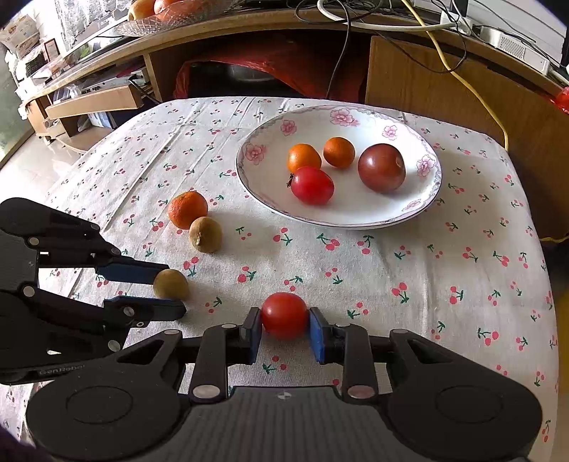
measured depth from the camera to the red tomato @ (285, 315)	0.14 meters
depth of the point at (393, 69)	0.27 meters
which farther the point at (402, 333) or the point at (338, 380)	the point at (338, 380)
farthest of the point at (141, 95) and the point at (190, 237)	the point at (141, 95)
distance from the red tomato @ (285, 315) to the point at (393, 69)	0.34 meters
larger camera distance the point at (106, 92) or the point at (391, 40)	the point at (106, 92)
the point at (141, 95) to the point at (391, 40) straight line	0.46 meters
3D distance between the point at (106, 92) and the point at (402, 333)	0.65 meters
